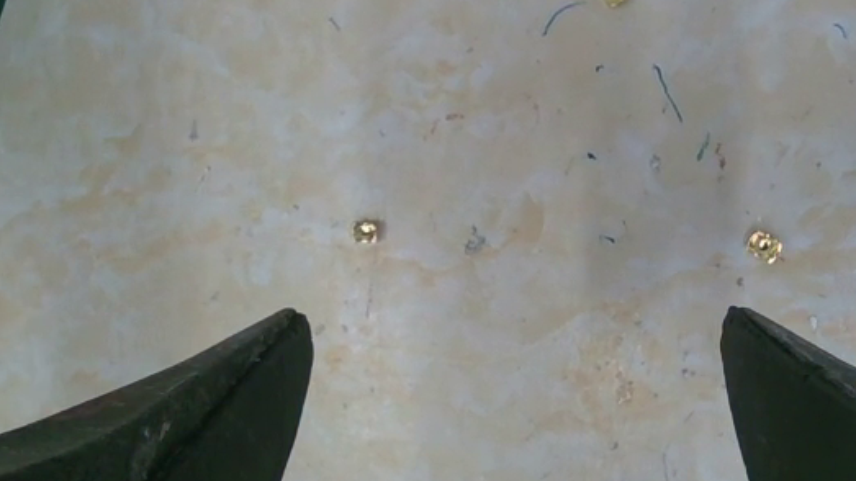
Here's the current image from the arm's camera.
- In an unaltered print of this photo, which half, right or left, should you tell a friend to check for the gold stud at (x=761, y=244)?
= right
- Should the gripper head left in the camera's view if it wants to get sideways closer to the gold stud?
= no
